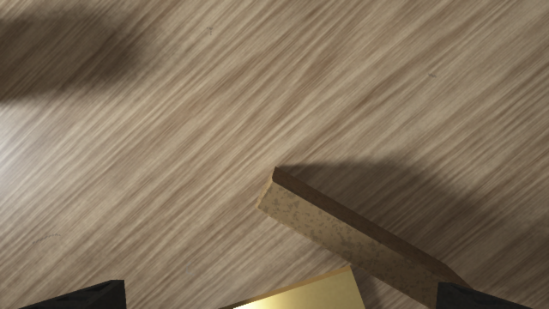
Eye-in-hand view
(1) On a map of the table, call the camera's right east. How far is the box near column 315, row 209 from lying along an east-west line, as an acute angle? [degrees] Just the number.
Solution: 30
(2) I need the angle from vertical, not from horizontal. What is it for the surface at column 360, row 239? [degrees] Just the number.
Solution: 90
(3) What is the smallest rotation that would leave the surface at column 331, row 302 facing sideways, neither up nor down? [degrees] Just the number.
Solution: 90
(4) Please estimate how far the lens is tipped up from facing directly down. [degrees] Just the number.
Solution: 6
